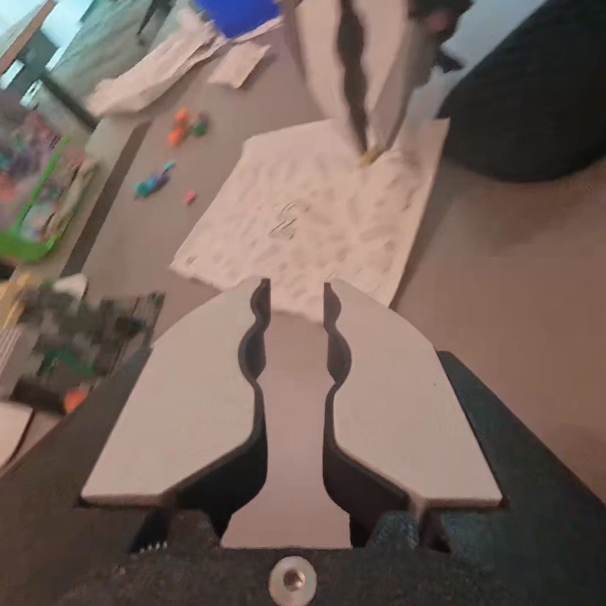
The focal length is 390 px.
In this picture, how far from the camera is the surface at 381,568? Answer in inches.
Around 2 in
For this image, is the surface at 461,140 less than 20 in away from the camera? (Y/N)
Y
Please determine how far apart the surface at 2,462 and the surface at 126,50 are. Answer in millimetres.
Around 4243 mm
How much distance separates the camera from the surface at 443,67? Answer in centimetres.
Around 32 cm
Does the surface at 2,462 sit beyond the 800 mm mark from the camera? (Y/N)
N
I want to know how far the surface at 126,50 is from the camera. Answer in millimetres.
Around 3609 mm
